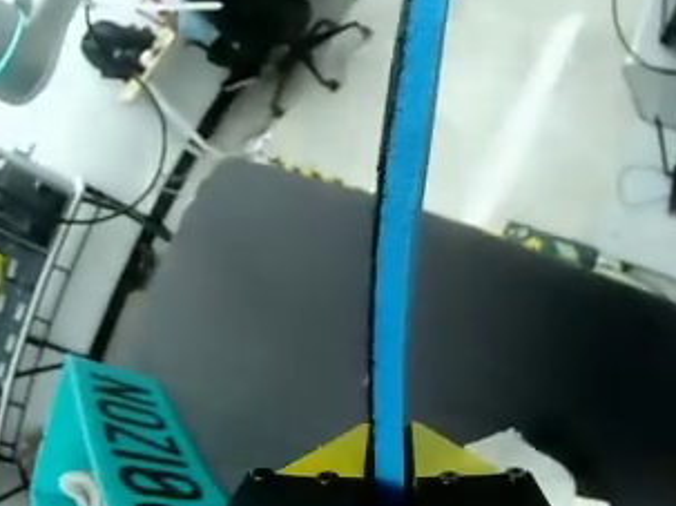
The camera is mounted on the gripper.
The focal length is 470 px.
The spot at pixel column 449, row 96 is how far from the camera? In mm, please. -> 1628 mm.
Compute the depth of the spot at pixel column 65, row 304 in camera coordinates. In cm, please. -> 285.5 cm.
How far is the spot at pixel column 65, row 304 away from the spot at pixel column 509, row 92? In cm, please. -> 297.3 cm.
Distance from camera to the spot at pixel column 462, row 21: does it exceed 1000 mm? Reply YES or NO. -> YES.
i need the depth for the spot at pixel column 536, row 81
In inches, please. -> 53.6 in.
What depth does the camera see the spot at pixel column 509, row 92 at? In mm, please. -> 1423 mm.
